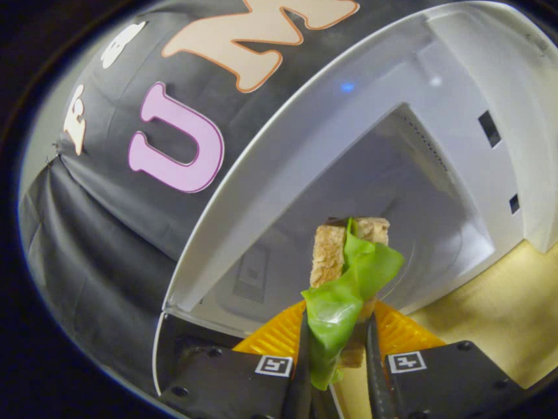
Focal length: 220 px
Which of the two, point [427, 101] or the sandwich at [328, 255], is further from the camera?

The sandwich at [328, 255]

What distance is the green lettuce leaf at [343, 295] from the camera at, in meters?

0.091 meters

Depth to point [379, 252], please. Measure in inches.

3.9 inches

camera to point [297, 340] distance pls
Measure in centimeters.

8.5 centimeters

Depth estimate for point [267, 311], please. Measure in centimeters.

25.7 centimeters

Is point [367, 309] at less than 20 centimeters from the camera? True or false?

True

